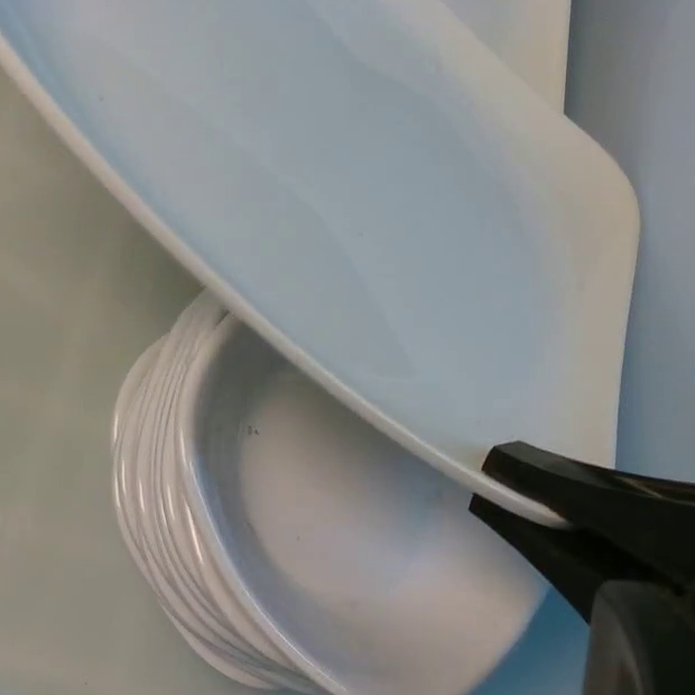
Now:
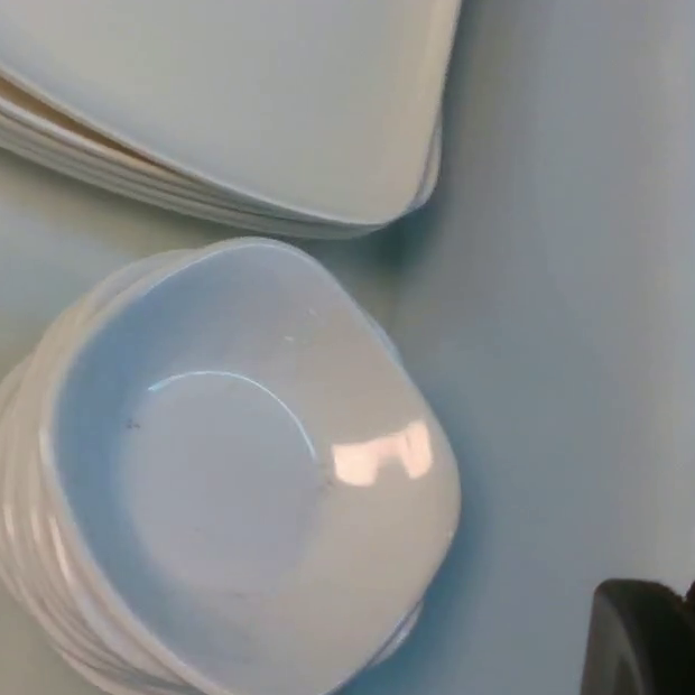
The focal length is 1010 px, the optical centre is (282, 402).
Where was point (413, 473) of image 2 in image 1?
hidden
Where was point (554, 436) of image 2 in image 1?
[666, 457]
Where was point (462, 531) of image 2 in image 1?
hidden
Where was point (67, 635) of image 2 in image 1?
[190, 611]
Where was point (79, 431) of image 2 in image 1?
[216, 418]
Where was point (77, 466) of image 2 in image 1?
[213, 452]
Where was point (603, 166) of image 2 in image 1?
out of view
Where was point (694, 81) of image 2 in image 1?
out of view
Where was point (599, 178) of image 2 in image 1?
out of view
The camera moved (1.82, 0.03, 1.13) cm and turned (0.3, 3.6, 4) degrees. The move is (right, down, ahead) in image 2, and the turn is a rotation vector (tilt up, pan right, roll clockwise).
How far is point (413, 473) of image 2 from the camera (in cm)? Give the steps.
Match in image 1: hidden, so can't triangulate
Depth ~ 32.2 cm
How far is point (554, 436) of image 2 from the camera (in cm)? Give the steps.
Match in image 1: (666, 457)
Lens distortion: small
Without the rotation = (666, 457) rotated by (-0.3, -3.6, -4) degrees = (598, 437)
Parallax in x = 598 - 554 = 44 px
Pixels from centre = 598 - 282 = 316 px
Depth = (focal length * move right - pixels from centre * move ahead) / parallax = (1010 * 1.82 - 316 * 1.13) / 44 = (1838.2 - 357.08) / 44 = 1481.12 / 44 = 33.7 cm
